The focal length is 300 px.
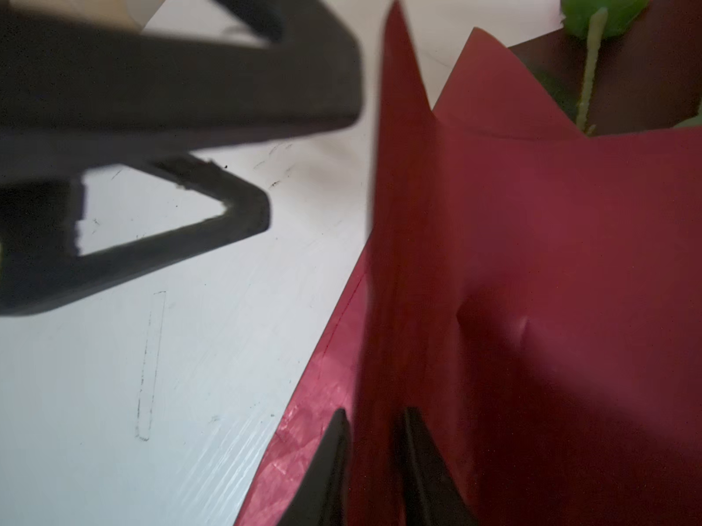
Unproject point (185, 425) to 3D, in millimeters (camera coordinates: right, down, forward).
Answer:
(-97, 90, 185)

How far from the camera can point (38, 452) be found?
0.220 m

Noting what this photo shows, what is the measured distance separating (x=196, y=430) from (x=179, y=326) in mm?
63

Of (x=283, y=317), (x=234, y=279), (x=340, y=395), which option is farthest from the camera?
(x=234, y=279)

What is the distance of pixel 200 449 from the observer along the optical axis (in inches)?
6.95

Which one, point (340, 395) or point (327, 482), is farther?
point (340, 395)

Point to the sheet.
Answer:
[583, 273]

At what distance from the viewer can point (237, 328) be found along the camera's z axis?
19.1 cm

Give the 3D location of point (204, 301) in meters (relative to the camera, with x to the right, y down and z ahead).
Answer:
(-0.097, 0.024, 0.207)

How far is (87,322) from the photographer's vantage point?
243mm

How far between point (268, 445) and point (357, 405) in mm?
93

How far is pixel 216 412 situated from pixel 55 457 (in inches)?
5.01

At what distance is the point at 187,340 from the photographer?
0.203 m

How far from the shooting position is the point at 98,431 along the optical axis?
0.207 meters

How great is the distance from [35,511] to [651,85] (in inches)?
17.04

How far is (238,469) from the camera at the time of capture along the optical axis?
0.541 feet

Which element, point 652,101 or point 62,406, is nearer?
point 652,101

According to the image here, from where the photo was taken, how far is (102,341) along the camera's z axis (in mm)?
230
